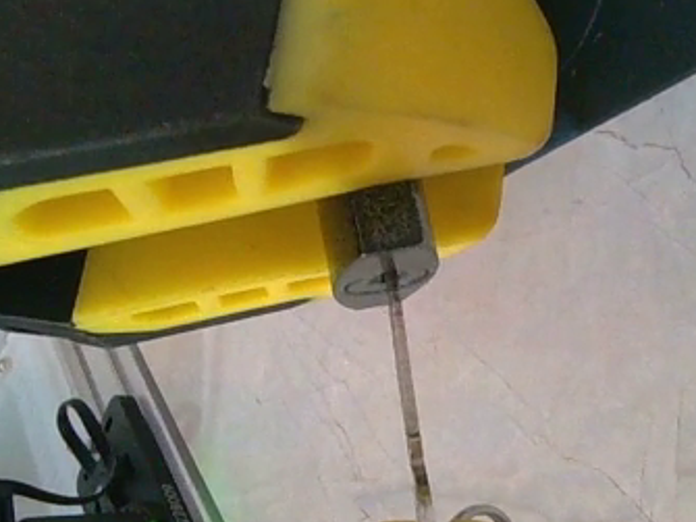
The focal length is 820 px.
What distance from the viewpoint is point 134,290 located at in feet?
0.37

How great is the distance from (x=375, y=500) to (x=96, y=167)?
24.8 centimetres

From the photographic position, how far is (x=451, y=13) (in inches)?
2.98

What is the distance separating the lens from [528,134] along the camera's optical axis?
0.09 meters

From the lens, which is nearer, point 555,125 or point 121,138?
point 121,138

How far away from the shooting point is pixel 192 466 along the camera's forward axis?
398 mm

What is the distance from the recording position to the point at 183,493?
39.8 centimetres

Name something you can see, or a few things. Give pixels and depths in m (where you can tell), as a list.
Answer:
- thin key (412, 404)
- small grey padlock (381, 244): 0.091 m
- key ring (476, 512)

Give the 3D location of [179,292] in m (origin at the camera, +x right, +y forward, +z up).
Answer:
(-0.023, 0.114, -0.004)

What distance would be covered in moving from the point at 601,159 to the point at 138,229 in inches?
7.29

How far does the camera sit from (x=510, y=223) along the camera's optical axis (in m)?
0.26

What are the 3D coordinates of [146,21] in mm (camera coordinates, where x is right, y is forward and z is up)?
(-15, 65, 19)

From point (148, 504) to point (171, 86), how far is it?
1.222 feet

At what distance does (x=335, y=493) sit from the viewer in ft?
1.03

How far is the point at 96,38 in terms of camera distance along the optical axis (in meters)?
0.06

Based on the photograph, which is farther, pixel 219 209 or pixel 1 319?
pixel 1 319
